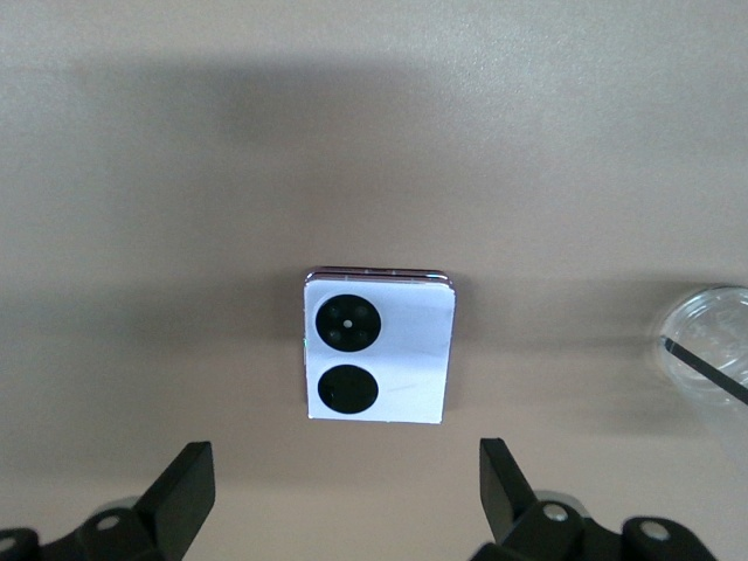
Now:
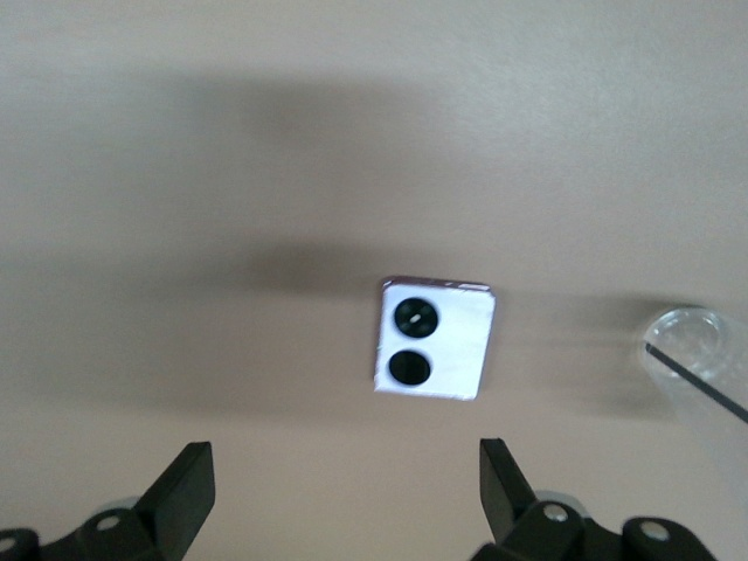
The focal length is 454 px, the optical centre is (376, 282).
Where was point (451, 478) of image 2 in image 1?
[421, 520]
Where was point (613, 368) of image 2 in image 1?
[621, 373]
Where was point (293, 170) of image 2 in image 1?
[155, 123]
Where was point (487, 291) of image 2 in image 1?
[445, 280]
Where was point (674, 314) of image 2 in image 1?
[703, 299]
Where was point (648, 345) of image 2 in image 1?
[668, 341]
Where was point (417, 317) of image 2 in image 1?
[351, 321]
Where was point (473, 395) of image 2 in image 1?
[439, 418]
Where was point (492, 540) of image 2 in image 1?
on the gripper
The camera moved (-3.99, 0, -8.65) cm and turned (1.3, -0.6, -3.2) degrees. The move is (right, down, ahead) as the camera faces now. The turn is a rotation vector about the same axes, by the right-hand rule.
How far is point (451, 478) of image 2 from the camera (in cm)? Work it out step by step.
Same point in image 1: (421, 520)
Lens distortion: small
With the camera's turn undone = (421, 520) rotated by (-1.3, 0.6, 3.2) degrees = (413, 536)
Shift in y = 536 - 478 = 58 px
Pixels from centre = 536 - 282 = 254 px
Depth = (focal length * move down - pixels from centre * move ahead) / shift = (454 * 0 - 254 * (-8.65)) / 58 = (0 - (-2197.1)) / 58 = 2197.1 / 58 = 37.9 cm
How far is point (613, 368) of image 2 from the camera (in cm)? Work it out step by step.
Same point in image 1: (621, 373)
Lens distortion: small
With the camera's turn undone = (621, 373) rotated by (-1.3, 0.6, 3.2) degrees = (623, 398)
Shift in y = 398 - 368 = 30 px
Pixels from centre = 398 - 282 = 116 px
Depth = (focal length * move down - pixels from centre * move ahead) / shift = (454 * 0 - 116 * (-8.65)) / 30 = (0 - (-1003.4)) / 30 = 1003.4 / 30 = 33.4 cm
